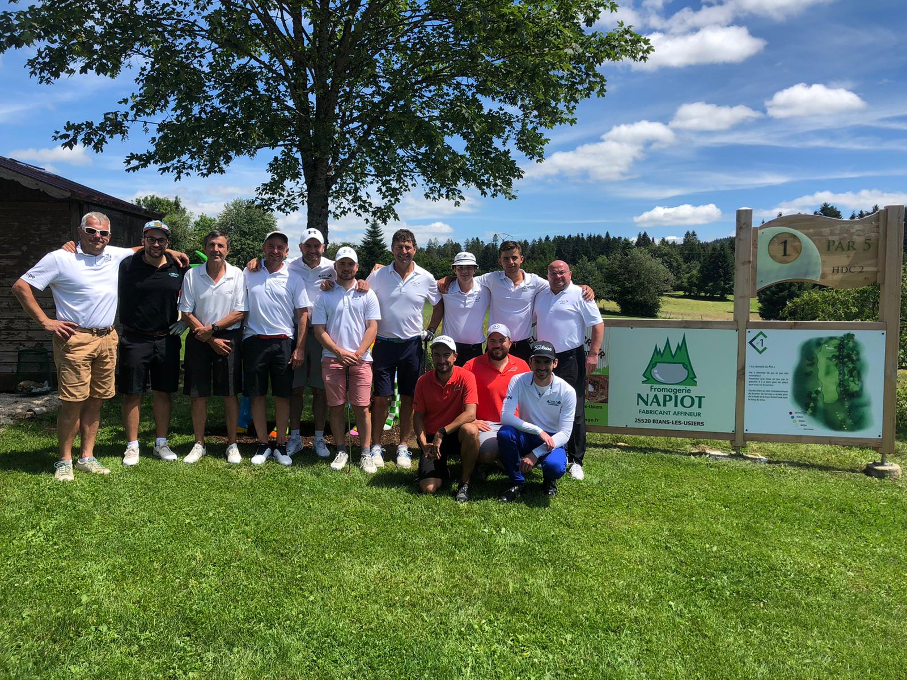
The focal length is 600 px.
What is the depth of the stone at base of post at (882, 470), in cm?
634.8
